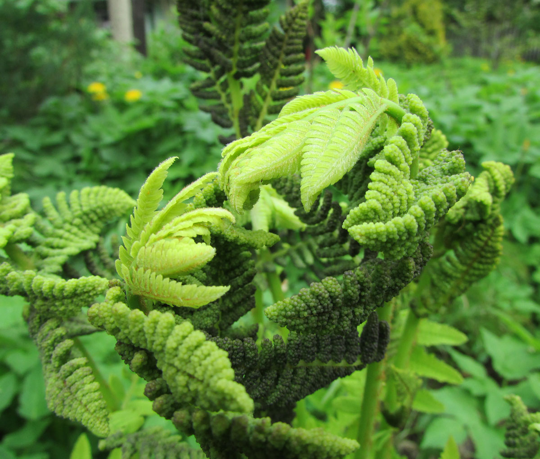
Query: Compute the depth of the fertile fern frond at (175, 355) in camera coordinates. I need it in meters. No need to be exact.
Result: 0.15 meters from the camera.
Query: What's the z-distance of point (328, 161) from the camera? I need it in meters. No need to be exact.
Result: Its depth is about 0.16 meters.
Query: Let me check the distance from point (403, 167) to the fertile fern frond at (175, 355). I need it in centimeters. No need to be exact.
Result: Best guess: 9 centimeters.
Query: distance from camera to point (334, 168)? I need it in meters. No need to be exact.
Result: Roughly 0.15 meters from the viewpoint.
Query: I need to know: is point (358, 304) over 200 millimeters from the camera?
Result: Nope
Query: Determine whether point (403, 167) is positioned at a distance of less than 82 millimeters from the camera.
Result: Nope
